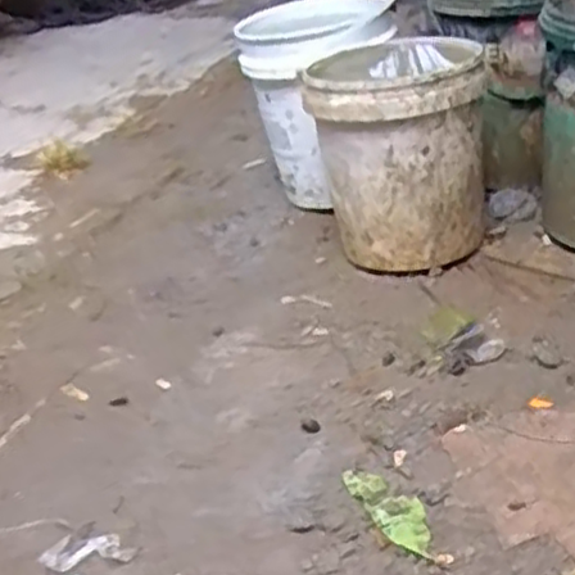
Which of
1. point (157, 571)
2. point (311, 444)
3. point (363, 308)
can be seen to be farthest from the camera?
point (363, 308)

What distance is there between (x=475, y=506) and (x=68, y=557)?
1.648 feet

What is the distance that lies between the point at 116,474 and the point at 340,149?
653 millimetres

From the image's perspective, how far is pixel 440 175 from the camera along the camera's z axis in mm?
1476

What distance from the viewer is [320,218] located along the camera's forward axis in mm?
1829

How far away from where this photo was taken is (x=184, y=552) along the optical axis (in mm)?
1050

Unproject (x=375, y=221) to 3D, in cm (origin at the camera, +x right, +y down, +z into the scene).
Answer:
(15.2, -11.1, 151.6)

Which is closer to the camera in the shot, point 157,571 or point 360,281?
point 157,571

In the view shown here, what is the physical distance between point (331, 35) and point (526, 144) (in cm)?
41.9

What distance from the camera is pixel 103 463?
1.233 m

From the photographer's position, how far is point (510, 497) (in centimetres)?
101.8

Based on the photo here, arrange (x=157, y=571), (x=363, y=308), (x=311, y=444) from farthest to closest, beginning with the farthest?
(x=363, y=308), (x=311, y=444), (x=157, y=571)

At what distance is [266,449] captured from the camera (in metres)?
1.189

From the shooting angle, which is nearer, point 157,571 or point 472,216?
point 157,571

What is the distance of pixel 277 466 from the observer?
1.147 m

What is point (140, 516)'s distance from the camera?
1124mm

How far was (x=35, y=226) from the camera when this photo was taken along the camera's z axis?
6.503 feet

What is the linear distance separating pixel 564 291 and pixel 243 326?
0.552 metres

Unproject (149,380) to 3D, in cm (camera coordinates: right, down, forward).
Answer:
(-21.6, 15.0, 142.1)

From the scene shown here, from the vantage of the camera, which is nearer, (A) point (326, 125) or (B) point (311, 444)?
(B) point (311, 444)

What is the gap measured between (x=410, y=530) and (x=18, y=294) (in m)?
1.003

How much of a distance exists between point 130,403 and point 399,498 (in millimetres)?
499

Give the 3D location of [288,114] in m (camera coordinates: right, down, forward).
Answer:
(0.007, -0.332, 1.780)
